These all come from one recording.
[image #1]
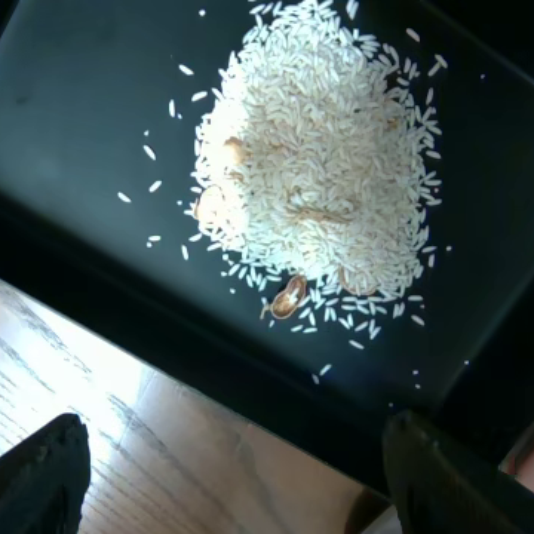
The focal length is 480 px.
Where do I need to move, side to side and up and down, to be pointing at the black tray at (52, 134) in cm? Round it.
8 left / 3 up

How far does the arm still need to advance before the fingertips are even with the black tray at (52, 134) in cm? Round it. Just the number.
13

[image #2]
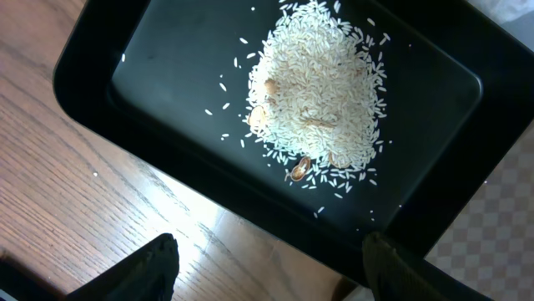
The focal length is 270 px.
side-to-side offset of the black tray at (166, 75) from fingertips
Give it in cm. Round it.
8 left

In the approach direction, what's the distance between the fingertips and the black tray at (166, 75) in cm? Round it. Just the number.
13

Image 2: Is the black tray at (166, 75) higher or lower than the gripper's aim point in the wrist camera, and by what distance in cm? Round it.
3 up

